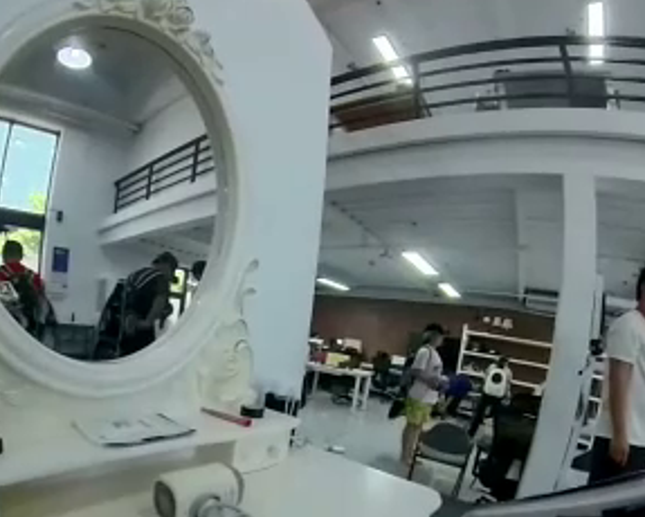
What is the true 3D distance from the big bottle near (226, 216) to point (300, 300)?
Not found.
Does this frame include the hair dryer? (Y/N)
Y.
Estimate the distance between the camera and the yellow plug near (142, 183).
No yellow plug in this image.
